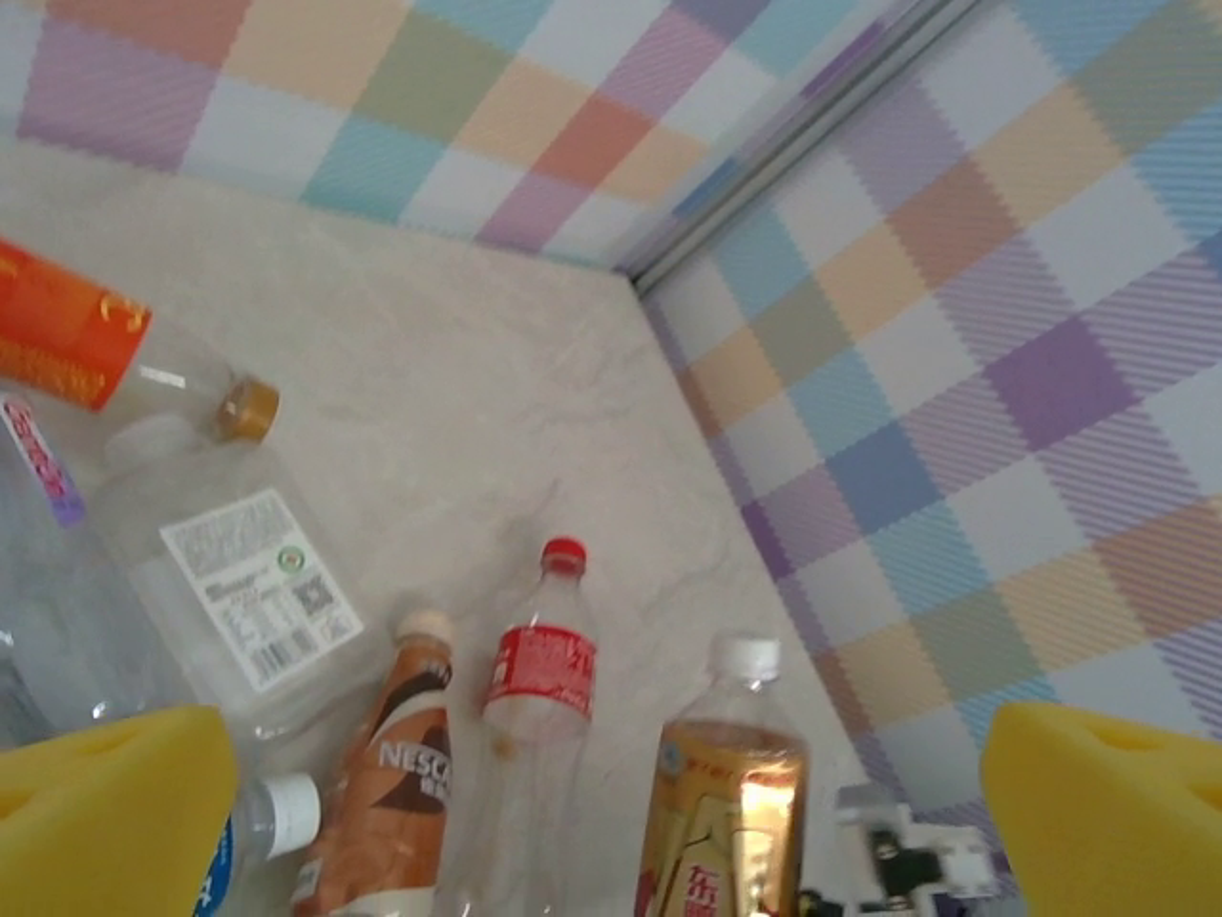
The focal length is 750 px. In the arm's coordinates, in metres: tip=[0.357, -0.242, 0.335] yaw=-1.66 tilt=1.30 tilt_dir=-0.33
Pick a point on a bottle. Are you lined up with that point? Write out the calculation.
Bottle: pixel (728, 807)
Going straight down, the gripper lands: below the image
Offset right in the image ≈ 0.188 m
Offset up in the image ≈ 0.068 m
Image right, in the arm's axes = (cos(yaw), sin(yaw)) = (cos(-1.66), sin(-1.66)) = (-0.089, -0.996)
Image up, in the arm's axes = (-sin(yaw), cos(yaw)) = (0.996, -0.089)
Move = offset right × image right + offset up × image up = 0.188 × (-0.089, -0.996) + 0.068 × (0.996, -0.089) = (0.051, -0.193) m
New position = tip + move = (0.357, -0.242) + (0.051, -0.193) = (0.408, -0.435) m
Length of the move = √(0.051² + (-0.193)²) = 0.200 m
Lined up (within 0.02 m)? 0.200 ≥ 0.02, so no
